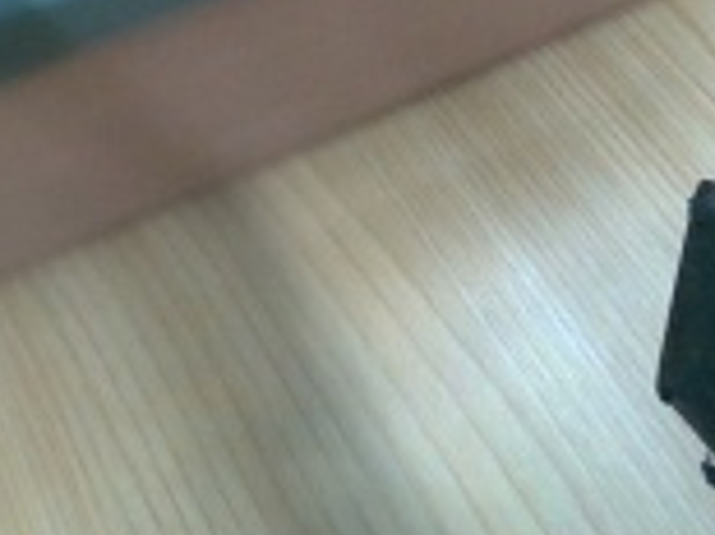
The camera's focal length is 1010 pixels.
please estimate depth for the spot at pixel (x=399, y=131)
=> 24.4 centimetres
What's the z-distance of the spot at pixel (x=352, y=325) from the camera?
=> 22.1 centimetres
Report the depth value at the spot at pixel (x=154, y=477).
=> 20.5 centimetres
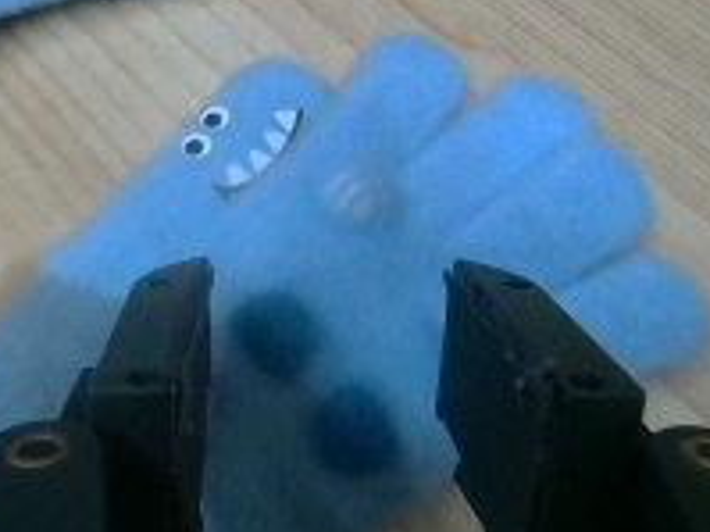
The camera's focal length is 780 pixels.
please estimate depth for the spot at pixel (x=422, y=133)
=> 13.2 centimetres
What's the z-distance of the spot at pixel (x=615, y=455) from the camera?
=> 7.2 centimetres
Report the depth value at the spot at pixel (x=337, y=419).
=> 10.2 centimetres
